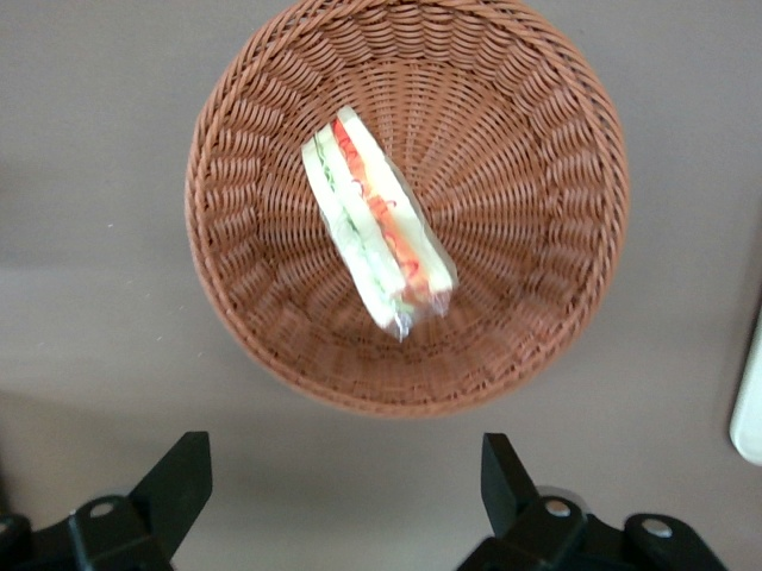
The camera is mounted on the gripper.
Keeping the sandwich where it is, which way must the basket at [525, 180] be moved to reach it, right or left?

left

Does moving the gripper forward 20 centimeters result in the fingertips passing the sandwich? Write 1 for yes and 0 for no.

1

